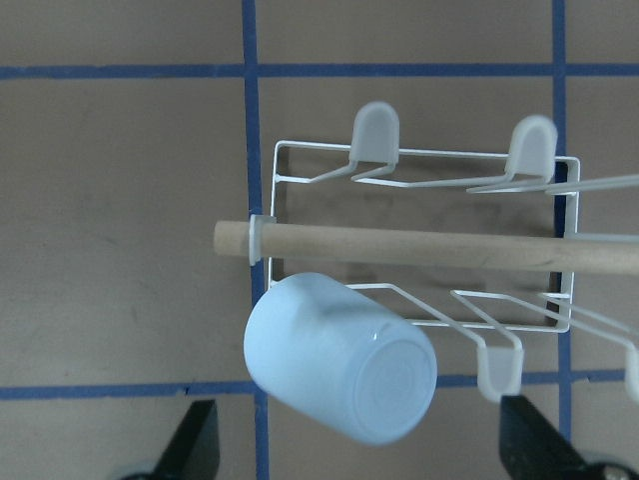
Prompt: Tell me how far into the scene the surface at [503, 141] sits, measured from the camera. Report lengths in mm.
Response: 353

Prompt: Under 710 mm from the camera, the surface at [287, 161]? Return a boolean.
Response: True

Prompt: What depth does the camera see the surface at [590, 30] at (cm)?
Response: 35.2

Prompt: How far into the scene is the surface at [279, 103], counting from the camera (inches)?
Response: 13.6

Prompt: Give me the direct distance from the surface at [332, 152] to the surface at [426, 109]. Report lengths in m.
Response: 0.078

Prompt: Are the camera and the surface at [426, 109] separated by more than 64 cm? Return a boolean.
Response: False

